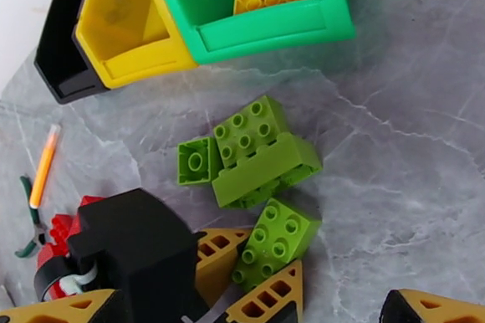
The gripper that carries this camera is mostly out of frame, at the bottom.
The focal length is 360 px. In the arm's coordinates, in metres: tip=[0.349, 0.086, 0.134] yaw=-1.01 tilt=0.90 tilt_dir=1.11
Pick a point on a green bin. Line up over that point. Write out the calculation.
Green bin: pixel (268, 39)
Spot straight below the gripper: (372, 263)
Error right in the image ≈ -0.047 m
Error up in the image ≈ 0.140 m
Image right, in the arm's axes = (cos(yaw), sin(yaw)) = (cos(-1.01), sin(-1.01)) = (0.532, -0.847)
Image up, in the arm's axes = (-sin(yaw), cos(yaw)) = (0.847, 0.532)
Move = error right × image right + error up × image up = -0.047 × (0.532, -0.847) + 0.140 × (0.847, 0.532) = (0.094, 0.114) m
Goal = tip + move = (0.349, 0.086) + (0.094, 0.114) = (0.443, 0.200) m
Distance to move = √(0.094² + 0.114²) = 0.148 m
Lined up already (within 0.02 m)? 0.148 ≥ 0.02, so no
